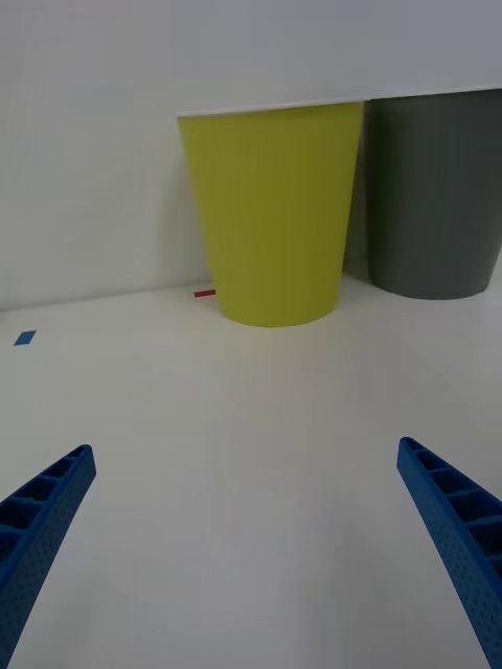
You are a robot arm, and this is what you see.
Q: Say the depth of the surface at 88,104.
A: 49.9 cm
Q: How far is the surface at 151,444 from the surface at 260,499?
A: 10.2 cm
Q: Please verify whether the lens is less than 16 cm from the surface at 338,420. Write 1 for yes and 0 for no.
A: 0
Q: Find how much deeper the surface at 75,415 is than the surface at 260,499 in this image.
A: 9.0 cm
